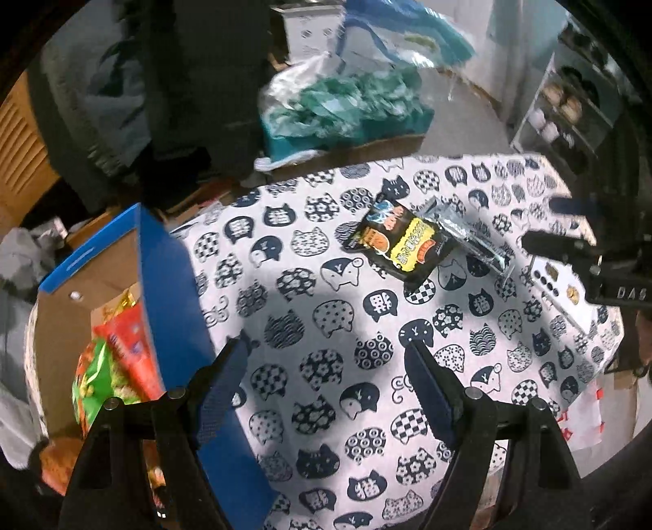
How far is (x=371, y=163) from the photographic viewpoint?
0.305m

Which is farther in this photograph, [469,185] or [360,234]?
[469,185]

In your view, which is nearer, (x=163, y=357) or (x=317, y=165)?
(x=163, y=357)

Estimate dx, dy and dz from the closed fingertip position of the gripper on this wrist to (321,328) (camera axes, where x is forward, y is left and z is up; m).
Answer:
(0.110, 0.003, -0.018)

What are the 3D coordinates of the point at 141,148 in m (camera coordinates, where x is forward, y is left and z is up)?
(0.371, 0.384, 0.266)

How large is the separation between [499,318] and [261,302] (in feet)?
0.925

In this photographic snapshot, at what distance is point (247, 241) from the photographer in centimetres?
27.7

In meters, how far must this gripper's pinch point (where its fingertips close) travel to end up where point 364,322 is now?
0.126

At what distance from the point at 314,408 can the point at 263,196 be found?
9.68 inches

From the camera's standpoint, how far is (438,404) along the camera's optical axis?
72mm

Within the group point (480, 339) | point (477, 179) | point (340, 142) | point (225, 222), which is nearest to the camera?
point (480, 339)

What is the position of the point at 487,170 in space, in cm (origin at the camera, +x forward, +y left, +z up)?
(30.8, -25.9, 16.4)

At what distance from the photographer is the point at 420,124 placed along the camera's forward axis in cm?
42.7

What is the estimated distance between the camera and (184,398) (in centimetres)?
6.7

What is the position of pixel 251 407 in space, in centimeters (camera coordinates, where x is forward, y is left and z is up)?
(21.7, 7.2, -13.3)

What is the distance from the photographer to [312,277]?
261 millimetres

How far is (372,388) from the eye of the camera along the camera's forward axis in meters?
0.221

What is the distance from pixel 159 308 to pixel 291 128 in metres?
0.327

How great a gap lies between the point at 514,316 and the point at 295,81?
0.548 metres

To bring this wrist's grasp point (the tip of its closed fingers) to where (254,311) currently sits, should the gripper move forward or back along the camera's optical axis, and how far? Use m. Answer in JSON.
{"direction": "forward", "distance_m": 0.117}

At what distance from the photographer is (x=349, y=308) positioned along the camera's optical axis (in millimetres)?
254

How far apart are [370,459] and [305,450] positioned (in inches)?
2.51

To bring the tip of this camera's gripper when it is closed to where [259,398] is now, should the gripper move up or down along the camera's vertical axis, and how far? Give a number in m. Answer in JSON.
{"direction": "down", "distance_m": 0.086}

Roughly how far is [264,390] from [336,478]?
11.4cm

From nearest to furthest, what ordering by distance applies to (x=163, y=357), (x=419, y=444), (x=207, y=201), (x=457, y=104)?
(x=163, y=357)
(x=419, y=444)
(x=207, y=201)
(x=457, y=104)

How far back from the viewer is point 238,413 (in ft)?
0.713

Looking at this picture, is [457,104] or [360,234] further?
[457,104]
